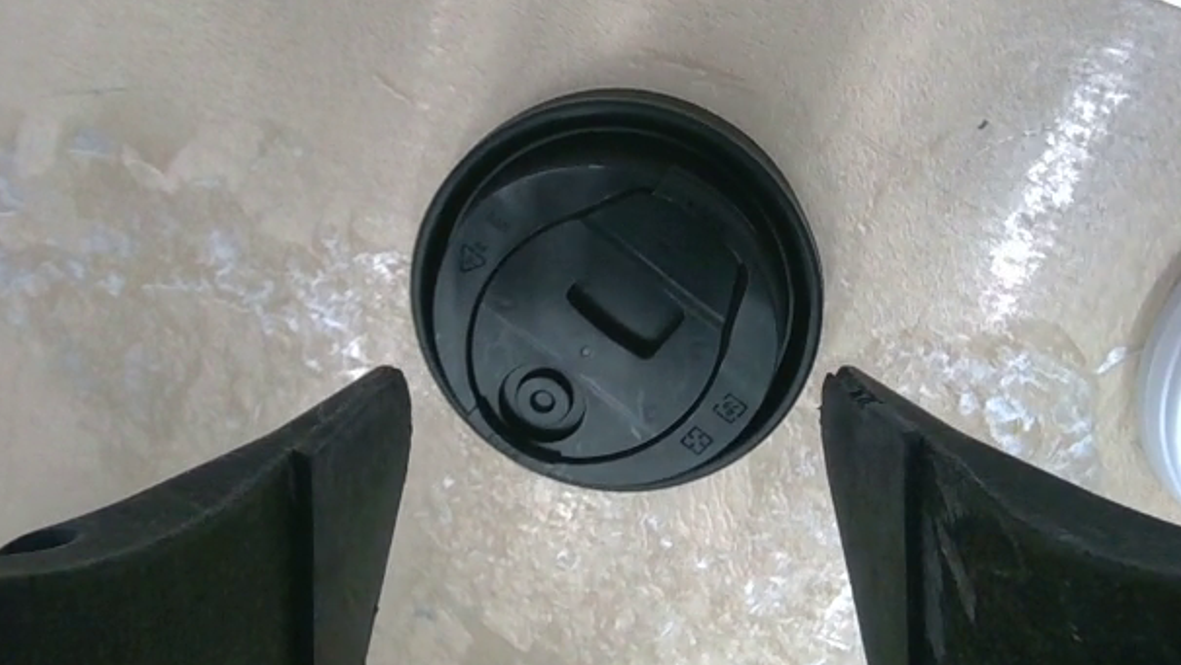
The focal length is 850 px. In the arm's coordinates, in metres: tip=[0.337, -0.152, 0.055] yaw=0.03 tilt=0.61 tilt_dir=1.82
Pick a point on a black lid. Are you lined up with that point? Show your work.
Black lid: at (616, 314)
Going straight down, the gripper lands at: (635, 334)
Offset right in the image ≈ -0.004 m
Offset up in the image ≈ 0.004 m
Image right, in the arm's axes = (cos(yaw), sin(yaw)) = (cos(0.03), sin(0.03)) = (1.000, 0.030)
Image up, in the arm's axes = (-sin(yaw), cos(yaw)) = (-0.030, 1.000)
Move = offset right · image right + offset up · image up = -0.004 · (1.000, 0.030) + 0.004 · (-0.030, 1.000) = (-0.004, 0.004) m
Goal = tip + move = (0.337, -0.152) + (-0.004, 0.004) = (0.333, -0.148) m
Distance to move = √((-0.004)² + 0.004²) = 0.006 m
Lined up (within 0.02 m)? 0.006 < 0.02, so yes
